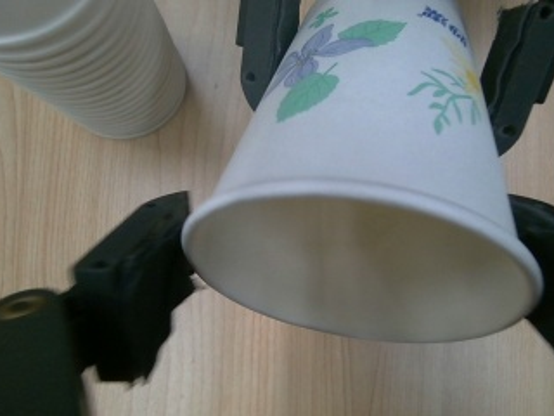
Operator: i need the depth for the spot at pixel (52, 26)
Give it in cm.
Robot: 12.7
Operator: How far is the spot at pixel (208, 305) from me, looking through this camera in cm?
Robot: 21.5
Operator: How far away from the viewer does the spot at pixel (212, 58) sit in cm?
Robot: 23.3
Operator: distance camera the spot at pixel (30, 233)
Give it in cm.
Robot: 22.1
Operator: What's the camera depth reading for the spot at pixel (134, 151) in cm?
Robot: 22.6
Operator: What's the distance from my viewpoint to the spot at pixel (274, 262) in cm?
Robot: 10.0
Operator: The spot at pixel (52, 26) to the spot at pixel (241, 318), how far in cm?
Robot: 15.8
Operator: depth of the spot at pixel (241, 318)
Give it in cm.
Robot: 21.4
